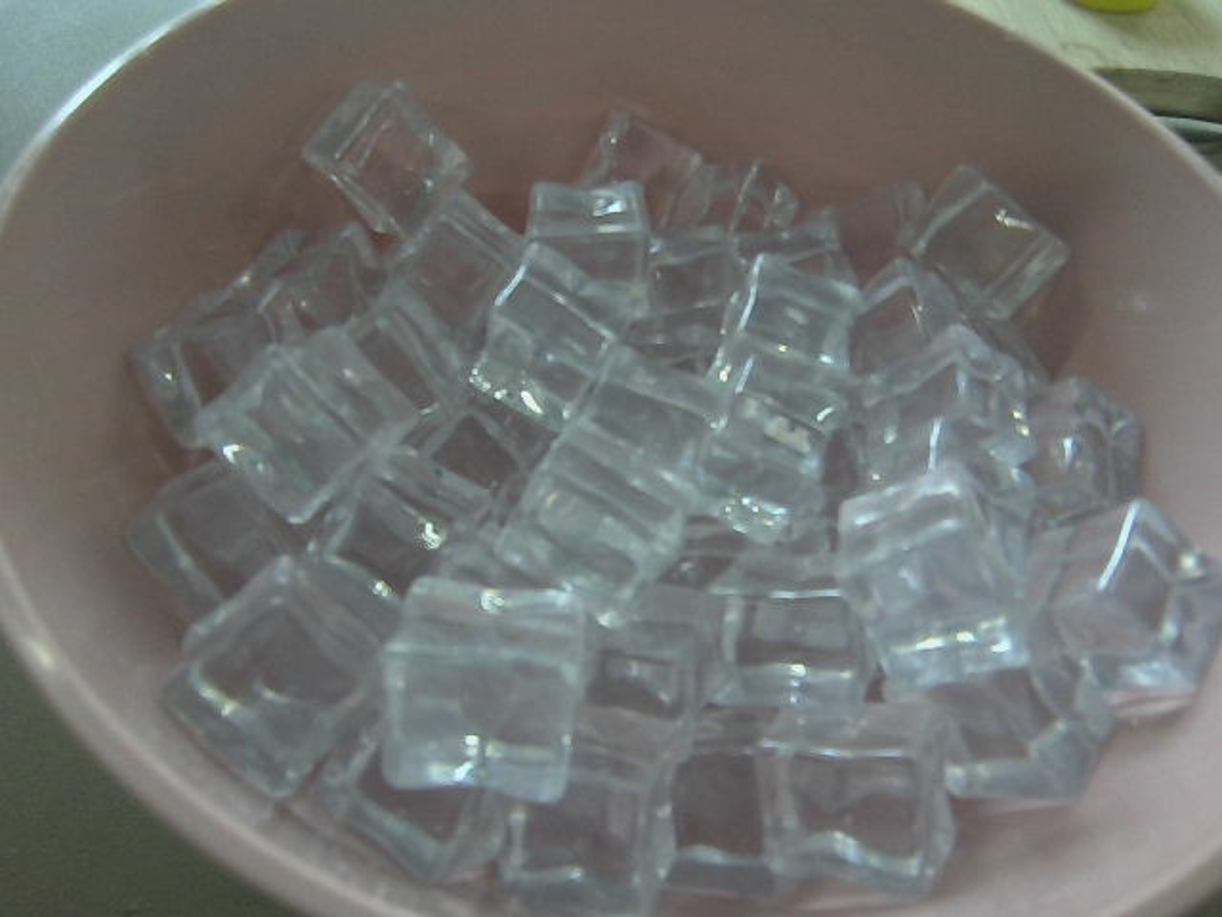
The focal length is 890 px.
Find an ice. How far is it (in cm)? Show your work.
Pixel: (379, 148)
Opposite edges: (346, 196), (428, 119)
Apparent size = sqrt((428 - 346)^2 + (196 - 119)^2) = 112 px
True size: about 2.4 cm
Distance = focal length * true size / apparent size = 890 * 2.4 / 112 = 19.1 cm
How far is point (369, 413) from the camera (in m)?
0.147
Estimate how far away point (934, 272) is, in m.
0.188
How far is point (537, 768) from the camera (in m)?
0.116
